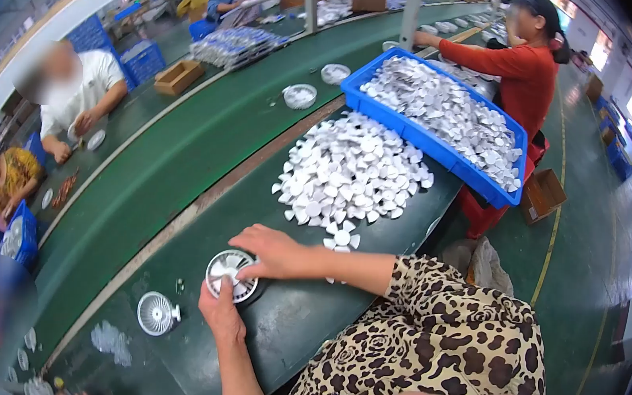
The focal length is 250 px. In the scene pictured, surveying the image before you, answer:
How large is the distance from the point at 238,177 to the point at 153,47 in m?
2.465

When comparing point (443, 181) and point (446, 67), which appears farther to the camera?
point (446, 67)

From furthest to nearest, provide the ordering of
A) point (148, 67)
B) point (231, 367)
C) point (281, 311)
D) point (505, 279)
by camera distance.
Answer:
point (148, 67) > point (505, 279) > point (281, 311) > point (231, 367)

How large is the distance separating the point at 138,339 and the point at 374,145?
69.4cm

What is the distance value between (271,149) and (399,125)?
336 millimetres

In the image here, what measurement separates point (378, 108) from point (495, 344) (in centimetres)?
58.7

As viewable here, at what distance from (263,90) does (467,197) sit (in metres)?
1.072

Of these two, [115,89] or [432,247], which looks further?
[432,247]

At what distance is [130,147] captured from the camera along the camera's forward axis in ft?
2.052

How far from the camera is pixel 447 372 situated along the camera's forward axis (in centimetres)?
15.5

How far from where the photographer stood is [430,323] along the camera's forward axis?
0.241 meters

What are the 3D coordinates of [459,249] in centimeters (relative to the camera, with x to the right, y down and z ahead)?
(67.8, 23.2, 98.8)

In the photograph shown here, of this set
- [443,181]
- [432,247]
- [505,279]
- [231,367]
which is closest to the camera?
[231,367]

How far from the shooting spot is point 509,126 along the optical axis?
1.907 feet

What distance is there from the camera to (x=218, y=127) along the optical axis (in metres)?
0.642

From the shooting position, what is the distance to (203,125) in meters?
0.648

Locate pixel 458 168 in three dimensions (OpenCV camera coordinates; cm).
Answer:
(36.7, -7.7, 54.8)

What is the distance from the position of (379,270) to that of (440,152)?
1.231 feet

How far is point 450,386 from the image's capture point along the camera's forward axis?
14.0 centimetres

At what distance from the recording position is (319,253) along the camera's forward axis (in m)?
0.360

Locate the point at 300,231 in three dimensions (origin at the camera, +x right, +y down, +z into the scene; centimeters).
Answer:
(-3.2, 7.0, 50.3)

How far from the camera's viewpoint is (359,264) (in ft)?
1.195

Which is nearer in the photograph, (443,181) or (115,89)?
(443,181)
